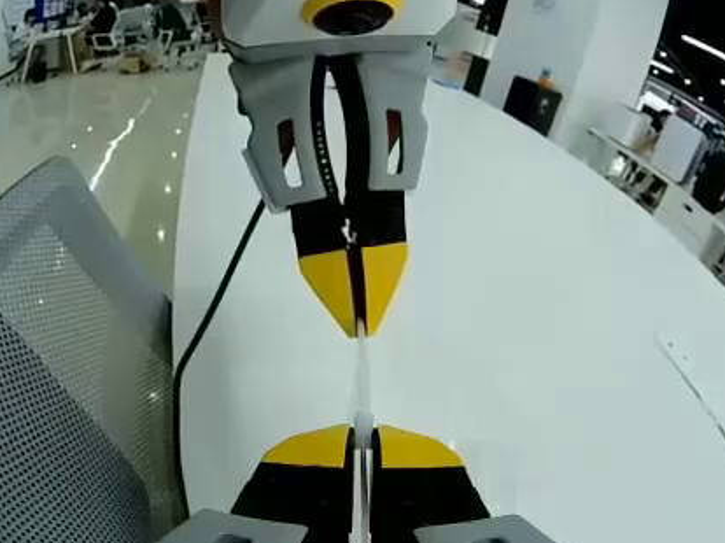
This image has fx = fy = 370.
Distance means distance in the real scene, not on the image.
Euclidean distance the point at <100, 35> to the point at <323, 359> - 5546 millimeters
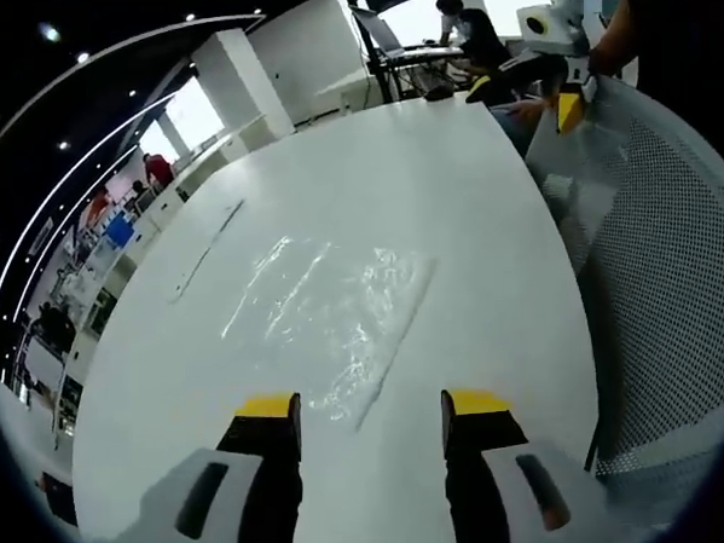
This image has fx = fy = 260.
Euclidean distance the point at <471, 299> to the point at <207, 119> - 5438 millimeters
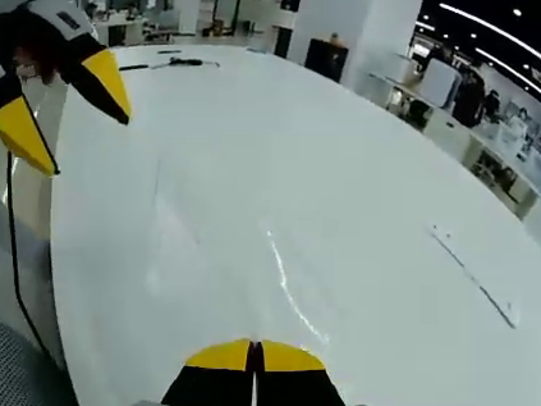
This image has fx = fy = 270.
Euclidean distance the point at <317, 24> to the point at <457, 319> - 2980 millimeters
